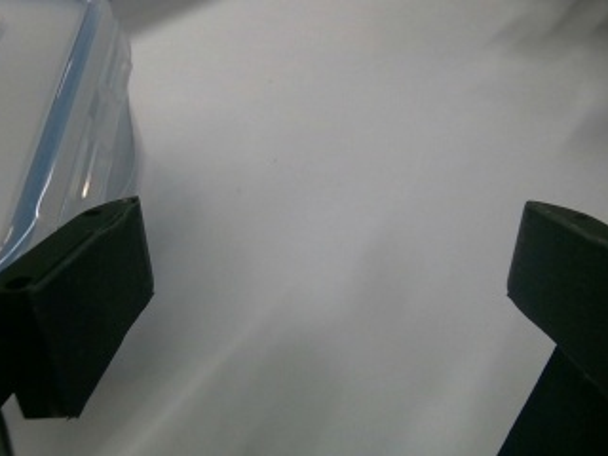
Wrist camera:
The surface at (x=360, y=209) lies at roughly one hundred seventy-six millimetres from the camera.
The surface at (x=101, y=299) lies at roughly seventy-eight millimetres from the camera.
The surface at (x=179, y=282) lies at roughly one hundred fifty-three millimetres from the camera.
The surface at (x=181, y=306) lies at roughly one hundred forty-seven millimetres from the camera.
The surface at (x=230, y=331) lies at roughly one hundred forty-three millimetres from the camera.
The surface at (x=162, y=380) lies at roughly one hundred thirty-two millimetres from the camera.
The estimated distance from the surface at (x=162, y=380) to the surface at (x=360, y=209) is one hundred millimetres.
